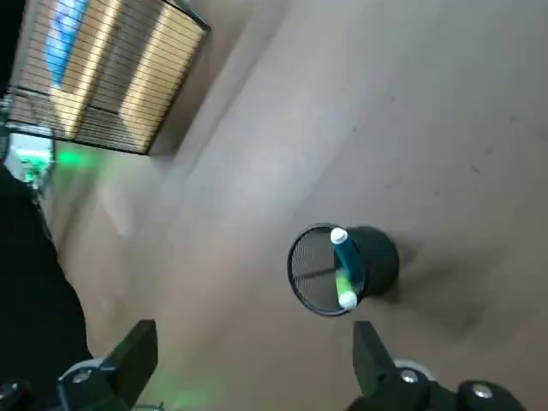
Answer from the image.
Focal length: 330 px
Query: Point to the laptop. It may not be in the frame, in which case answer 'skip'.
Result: skip
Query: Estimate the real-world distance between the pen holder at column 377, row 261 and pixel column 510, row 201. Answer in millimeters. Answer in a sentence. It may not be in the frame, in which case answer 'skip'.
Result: It's about 135 mm.
